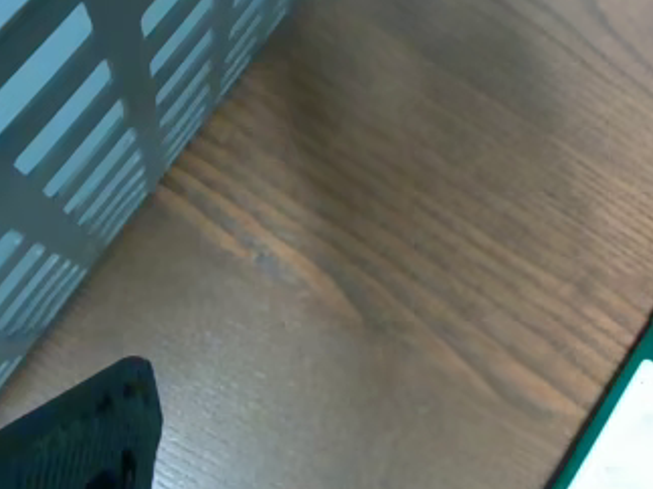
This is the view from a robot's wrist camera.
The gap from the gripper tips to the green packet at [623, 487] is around 27.7 cm.
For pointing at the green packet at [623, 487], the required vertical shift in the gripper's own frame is down.
